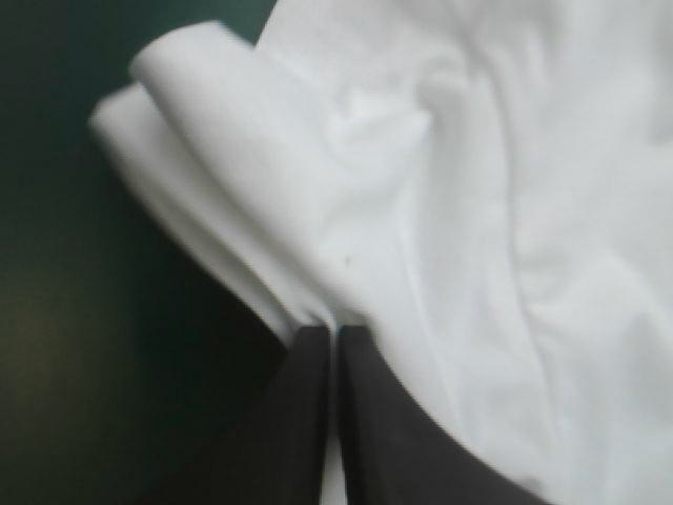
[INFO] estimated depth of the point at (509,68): 15.3cm.
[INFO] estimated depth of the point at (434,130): 15.1cm.
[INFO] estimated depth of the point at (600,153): 16.3cm.
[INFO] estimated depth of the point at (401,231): 14.9cm.
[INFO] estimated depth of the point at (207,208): 12.4cm.
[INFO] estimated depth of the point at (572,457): 16.1cm.
